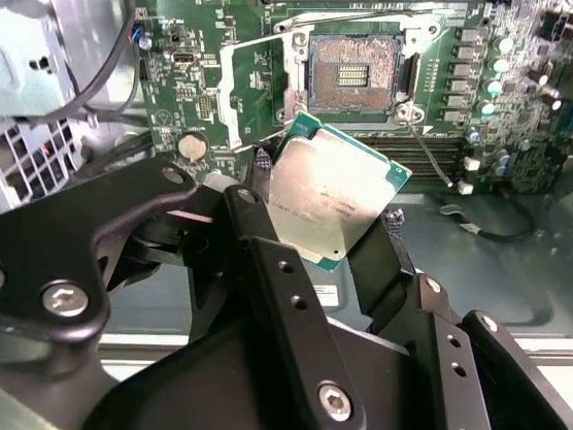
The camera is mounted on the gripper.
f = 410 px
From the viewpoint of this photo, the cpu at (339,193) is 14.4 cm away.
The depth at pixel (327,74) is 26.7 cm.
Of pixel (557,221) and pixel (395,296), the shallower in depth is pixel (395,296).
